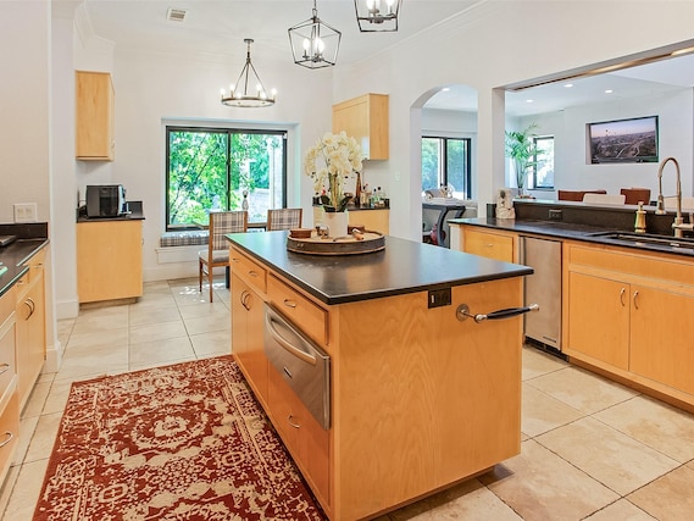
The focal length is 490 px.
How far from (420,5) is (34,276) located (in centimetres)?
397

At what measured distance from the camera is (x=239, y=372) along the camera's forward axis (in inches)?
130

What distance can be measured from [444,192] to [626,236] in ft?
20.8

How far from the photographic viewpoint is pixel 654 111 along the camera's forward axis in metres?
8.47

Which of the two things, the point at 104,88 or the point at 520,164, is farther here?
the point at 520,164

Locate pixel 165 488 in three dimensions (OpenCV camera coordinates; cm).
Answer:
(-76, 96, 205)

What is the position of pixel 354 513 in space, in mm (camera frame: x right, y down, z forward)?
(26, 890, 1714)

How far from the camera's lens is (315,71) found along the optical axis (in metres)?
7.11

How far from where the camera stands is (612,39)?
3.45m

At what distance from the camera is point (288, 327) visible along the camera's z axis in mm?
1982

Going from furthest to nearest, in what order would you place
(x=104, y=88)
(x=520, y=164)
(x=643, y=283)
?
(x=520, y=164)
(x=104, y=88)
(x=643, y=283)

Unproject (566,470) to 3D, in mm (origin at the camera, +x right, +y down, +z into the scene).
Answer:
(970, 927, 2140)

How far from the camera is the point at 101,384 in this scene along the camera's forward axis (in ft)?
10.3

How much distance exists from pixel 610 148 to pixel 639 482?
8.89 meters

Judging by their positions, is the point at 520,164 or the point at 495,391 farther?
the point at 520,164

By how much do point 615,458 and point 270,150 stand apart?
6236 millimetres

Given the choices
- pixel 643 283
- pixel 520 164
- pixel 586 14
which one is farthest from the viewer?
pixel 520 164

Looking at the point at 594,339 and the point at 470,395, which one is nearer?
the point at 470,395

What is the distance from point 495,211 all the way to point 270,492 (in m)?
3.38

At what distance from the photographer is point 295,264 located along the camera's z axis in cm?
221

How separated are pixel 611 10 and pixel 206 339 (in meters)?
3.94

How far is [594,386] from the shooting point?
3.02 meters

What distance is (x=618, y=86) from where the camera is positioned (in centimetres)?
780
